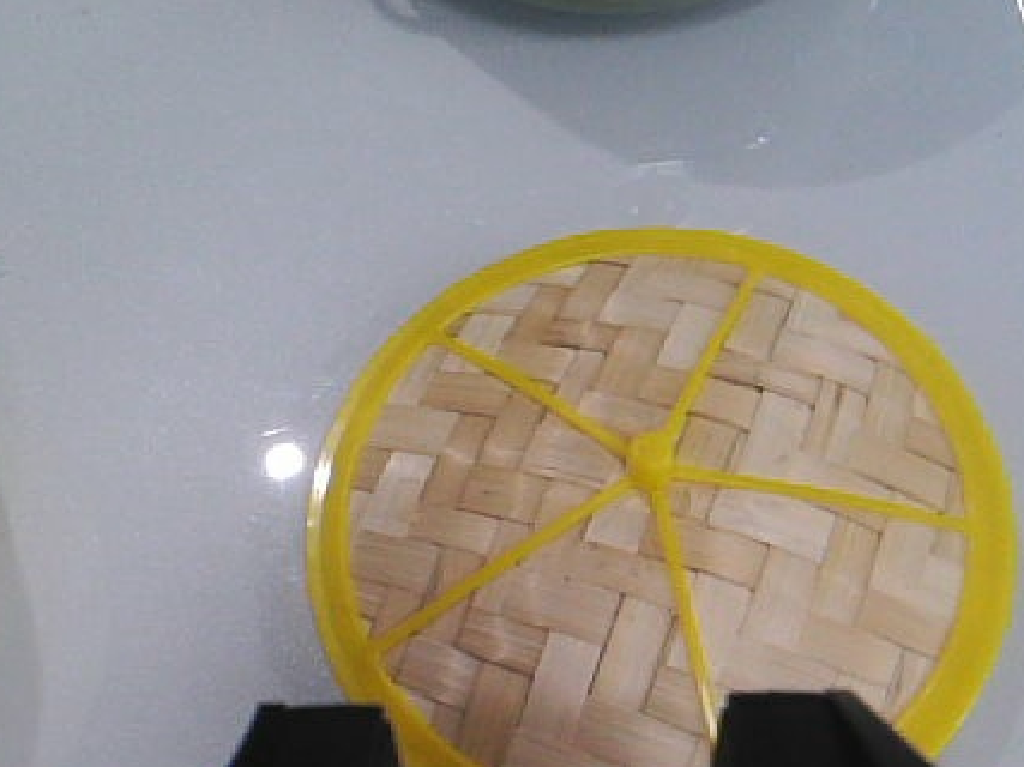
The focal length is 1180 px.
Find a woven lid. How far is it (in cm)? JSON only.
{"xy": [655, 470], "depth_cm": 35.5}
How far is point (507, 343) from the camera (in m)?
0.396
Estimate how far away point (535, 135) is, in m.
0.477
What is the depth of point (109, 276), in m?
0.454
